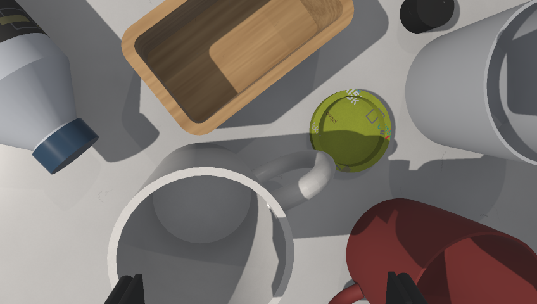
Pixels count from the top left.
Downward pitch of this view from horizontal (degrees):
79
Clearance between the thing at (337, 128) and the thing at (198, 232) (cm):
2.7
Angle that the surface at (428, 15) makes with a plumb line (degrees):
90
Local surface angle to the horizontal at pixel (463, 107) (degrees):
88
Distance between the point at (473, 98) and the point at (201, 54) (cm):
15.3
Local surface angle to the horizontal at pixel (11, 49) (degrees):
37
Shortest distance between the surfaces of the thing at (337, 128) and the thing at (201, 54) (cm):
3.1
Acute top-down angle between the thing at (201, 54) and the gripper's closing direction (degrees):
37
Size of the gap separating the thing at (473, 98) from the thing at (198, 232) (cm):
7.7
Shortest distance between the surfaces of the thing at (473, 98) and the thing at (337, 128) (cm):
1.8
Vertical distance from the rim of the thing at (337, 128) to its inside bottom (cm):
0.7
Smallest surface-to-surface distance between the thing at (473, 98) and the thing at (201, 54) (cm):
6.2
